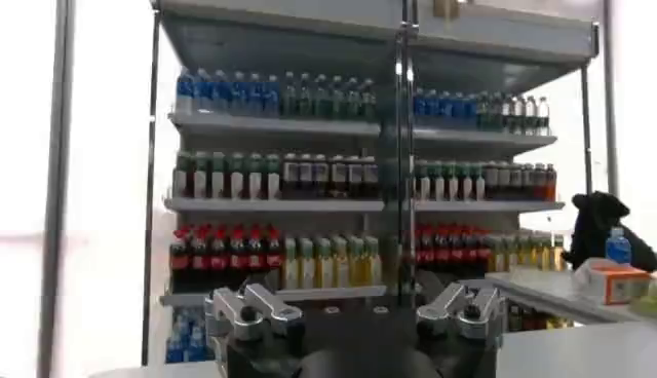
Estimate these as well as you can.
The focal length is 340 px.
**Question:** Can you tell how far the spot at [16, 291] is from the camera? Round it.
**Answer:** 1.7 meters

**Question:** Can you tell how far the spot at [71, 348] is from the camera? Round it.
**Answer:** 1.7 meters

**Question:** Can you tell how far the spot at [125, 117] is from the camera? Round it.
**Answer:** 1.8 meters

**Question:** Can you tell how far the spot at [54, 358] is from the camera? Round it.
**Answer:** 1.7 meters

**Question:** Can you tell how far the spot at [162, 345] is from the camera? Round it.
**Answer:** 1.3 meters

